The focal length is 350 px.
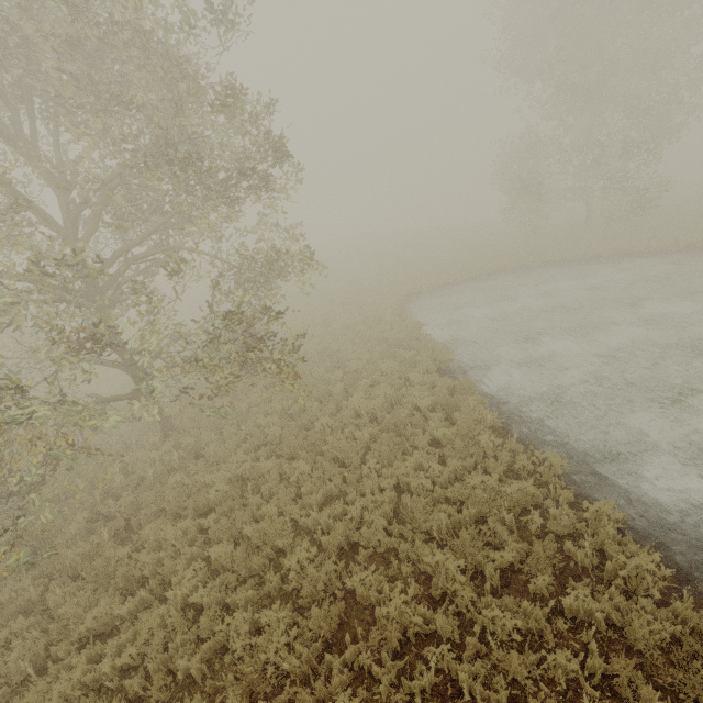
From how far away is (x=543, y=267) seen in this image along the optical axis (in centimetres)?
2122

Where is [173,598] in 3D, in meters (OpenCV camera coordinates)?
(-3.27, 4.52, 6.45)

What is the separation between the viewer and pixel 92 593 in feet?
22.2

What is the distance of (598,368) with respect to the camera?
1107 cm

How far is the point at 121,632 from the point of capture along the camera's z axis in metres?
5.98

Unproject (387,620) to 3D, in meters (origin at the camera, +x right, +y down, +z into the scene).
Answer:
(0.56, 4.20, 5.50)

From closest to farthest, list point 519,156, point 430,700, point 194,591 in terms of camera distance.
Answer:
point 430,700, point 194,591, point 519,156

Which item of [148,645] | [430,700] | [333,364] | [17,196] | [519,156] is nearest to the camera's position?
[430,700]

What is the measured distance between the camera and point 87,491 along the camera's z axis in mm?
9539

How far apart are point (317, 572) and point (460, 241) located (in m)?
30.2

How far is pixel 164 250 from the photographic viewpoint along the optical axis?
32.4 ft

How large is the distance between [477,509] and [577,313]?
38.7 feet

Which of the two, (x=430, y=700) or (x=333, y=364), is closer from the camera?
(x=430, y=700)

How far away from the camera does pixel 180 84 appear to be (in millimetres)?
7711

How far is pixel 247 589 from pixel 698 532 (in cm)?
784

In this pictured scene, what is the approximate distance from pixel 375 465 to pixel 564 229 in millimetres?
26058

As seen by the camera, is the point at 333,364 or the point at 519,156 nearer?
the point at 333,364

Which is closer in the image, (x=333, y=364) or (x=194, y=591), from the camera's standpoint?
(x=194, y=591)

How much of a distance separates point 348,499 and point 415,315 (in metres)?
12.1

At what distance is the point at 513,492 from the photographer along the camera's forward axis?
253 inches

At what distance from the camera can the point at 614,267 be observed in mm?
18781

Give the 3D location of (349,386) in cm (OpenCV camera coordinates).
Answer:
(-6, 117, 1193)

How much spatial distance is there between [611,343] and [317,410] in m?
10.4
